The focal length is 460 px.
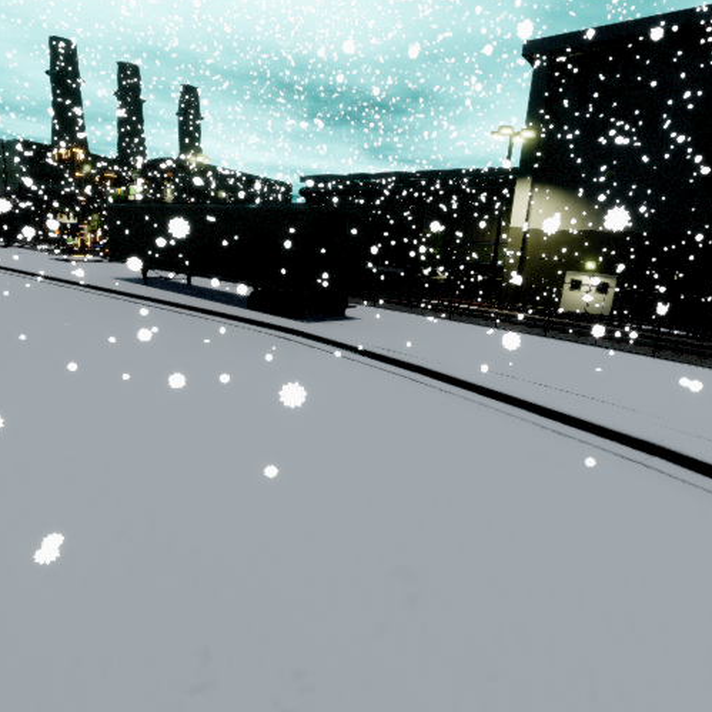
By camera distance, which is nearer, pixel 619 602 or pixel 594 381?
pixel 619 602

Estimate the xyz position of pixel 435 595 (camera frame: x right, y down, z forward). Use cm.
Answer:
(64, 190, 352)

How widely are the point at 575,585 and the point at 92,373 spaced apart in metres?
8.69

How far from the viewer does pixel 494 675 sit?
2842mm

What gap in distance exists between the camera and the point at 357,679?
9.12ft

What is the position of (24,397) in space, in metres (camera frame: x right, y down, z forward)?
(-5.09, 0.65, 7.39)

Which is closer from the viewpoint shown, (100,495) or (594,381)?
(100,495)

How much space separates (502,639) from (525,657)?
0.18 metres

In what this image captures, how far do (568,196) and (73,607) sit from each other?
3130cm

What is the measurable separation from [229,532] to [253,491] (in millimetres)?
757

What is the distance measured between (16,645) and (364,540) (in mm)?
2532

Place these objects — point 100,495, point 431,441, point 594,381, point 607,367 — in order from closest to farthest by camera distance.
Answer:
point 100,495 < point 431,441 < point 594,381 < point 607,367

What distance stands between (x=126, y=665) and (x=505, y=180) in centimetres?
2864

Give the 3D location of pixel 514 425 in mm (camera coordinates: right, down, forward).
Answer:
(2677, 1182, 7485)

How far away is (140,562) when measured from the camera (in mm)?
3726

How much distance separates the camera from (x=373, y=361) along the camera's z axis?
11.1 m

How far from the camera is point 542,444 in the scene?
677 centimetres

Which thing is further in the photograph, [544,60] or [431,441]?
[544,60]

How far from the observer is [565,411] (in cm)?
753

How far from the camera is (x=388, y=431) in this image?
6868 mm

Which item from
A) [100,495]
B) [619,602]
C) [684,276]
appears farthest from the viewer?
[684,276]

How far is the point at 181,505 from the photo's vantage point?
15.1 feet

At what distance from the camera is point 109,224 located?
24299 mm
